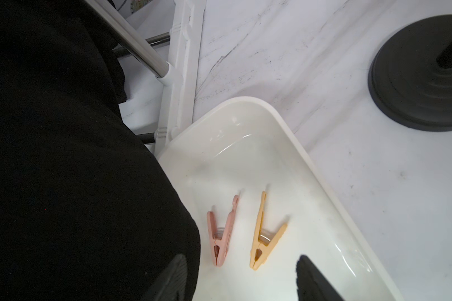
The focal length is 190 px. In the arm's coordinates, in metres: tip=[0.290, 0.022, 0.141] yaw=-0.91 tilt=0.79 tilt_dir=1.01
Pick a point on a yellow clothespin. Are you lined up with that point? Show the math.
Yellow clothespin: pixel (263, 234)
Going straight down, the gripper lands at: (276, 240)
Error right in the image: about -0.016 m
Error up in the image: about 0.005 m
Image right, in the arm's axes = (cos(yaw), sin(yaw)) = (cos(-0.91), sin(-0.91)) = (0.614, -0.790)
Image up, in the arm's axes = (-sin(yaw), cos(yaw)) = (0.790, 0.614)
Move = error right * image right + error up * image up = -0.016 * (0.614, -0.790) + 0.005 * (0.790, 0.614) = (-0.006, 0.016) m
Goal = tip + move = (0.290, 0.022) + (-0.006, 0.016) = (0.284, 0.038) m
Length of the move = sqrt((-0.006)^2 + 0.016^2) = 0.017 m
Lined up (within 0.02 m)? 0.017 < 0.02, so yes
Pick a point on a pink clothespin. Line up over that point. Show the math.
Pink clothespin: pixel (222, 246)
Going straight down, the gripper lands at: (276, 240)
Error right in the image: about -0.064 m
Error up in the image: about -0.009 m
Image right, in the arm's axes = (cos(yaw), sin(yaw)) = (cos(-0.91), sin(-0.91)) = (0.614, -0.790)
Image up, in the arm's axes = (-sin(yaw), cos(yaw)) = (0.790, 0.614)
Move = error right * image right + error up * image up = -0.064 * (0.614, -0.790) + (-0.009) * (0.790, 0.614) = (-0.046, 0.045) m
Goal = tip + move = (0.290, 0.022) + (-0.046, 0.045) = (0.244, 0.067) m
Length of the move = sqrt((-0.046)^2 + 0.045^2) = 0.064 m
Lined up already (within 0.02 m)? 0.064 >= 0.02, so no
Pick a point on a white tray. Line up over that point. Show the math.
White tray: pixel (279, 162)
Going straight down, the gripper lands at: (276, 240)
Error right in the image: about 0.007 m
Error up in the image: about 0.082 m
Image right, in the arm's axes = (cos(yaw), sin(yaw)) = (cos(-0.91), sin(-0.91)) = (0.614, -0.790)
Image up, in the arm's axes = (-sin(yaw), cos(yaw)) = (0.790, 0.614)
Move = error right * image right + error up * image up = 0.007 * (0.614, -0.790) + 0.082 * (0.790, 0.614) = (0.069, 0.045) m
Goal = tip + move = (0.290, 0.022) + (0.069, 0.045) = (0.359, 0.067) m
Length of the move = sqrt(0.069^2 + 0.045^2) = 0.082 m
Lined up already (within 0.02 m)? 0.082 >= 0.02, so no
